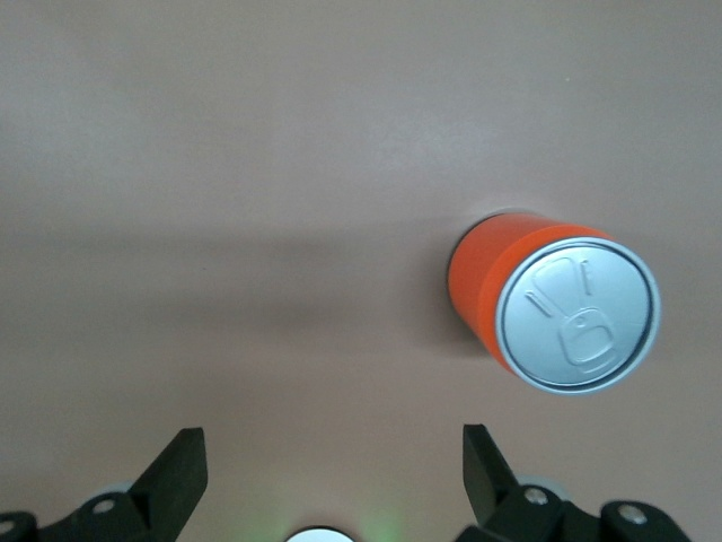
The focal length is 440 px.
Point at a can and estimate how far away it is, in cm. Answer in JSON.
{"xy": [560, 302], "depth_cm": 42.5}
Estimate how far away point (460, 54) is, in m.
0.56
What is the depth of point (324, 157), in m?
0.59
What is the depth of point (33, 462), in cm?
69.1
